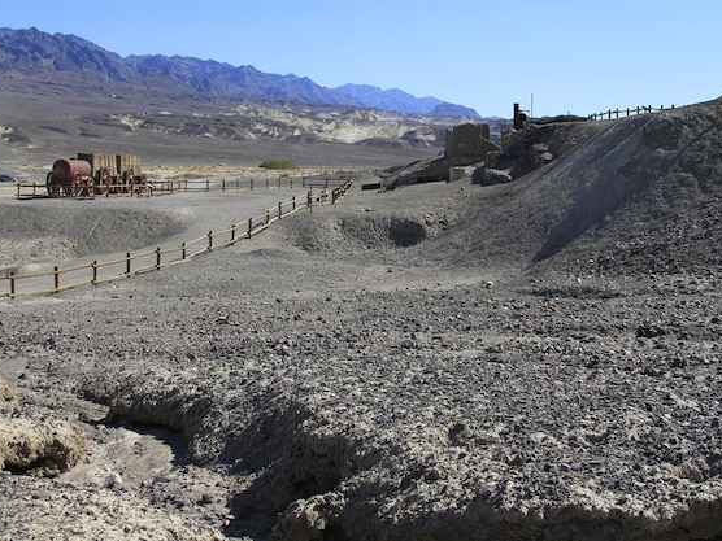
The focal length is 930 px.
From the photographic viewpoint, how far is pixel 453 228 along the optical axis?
1242 inches

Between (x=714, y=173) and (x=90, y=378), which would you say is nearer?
(x=90, y=378)

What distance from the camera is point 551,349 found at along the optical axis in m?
13.4

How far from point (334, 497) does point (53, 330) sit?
10.7 metres

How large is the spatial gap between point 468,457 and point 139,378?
668 cm

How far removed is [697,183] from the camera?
2380cm

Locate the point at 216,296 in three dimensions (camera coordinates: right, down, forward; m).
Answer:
(-3.52, 0.63, 22.54)

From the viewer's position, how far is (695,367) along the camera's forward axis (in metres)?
11.6

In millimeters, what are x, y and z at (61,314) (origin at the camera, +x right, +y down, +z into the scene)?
(-6360, 938, 19739)

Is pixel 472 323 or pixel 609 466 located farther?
pixel 472 323

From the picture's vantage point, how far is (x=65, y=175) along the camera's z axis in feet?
143

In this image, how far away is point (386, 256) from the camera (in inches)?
1159

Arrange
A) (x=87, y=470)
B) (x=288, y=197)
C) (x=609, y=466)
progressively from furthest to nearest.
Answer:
(x=288, y=197) → (x=87, y=470) → (x=609, y=466)

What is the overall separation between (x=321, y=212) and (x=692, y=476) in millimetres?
27777

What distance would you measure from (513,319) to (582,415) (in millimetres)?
6945

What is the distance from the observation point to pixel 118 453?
11486 mm

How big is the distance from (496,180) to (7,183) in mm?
33366

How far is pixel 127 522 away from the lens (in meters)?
7.88

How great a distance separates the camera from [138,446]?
38.5ft

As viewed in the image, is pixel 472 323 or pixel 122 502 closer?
pixel 122 502

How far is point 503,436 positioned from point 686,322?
274 inches

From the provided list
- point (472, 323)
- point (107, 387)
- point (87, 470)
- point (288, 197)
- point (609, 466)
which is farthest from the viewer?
point (288, 197)

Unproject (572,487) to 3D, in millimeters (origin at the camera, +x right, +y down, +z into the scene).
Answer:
(1745, 1793, 7658)
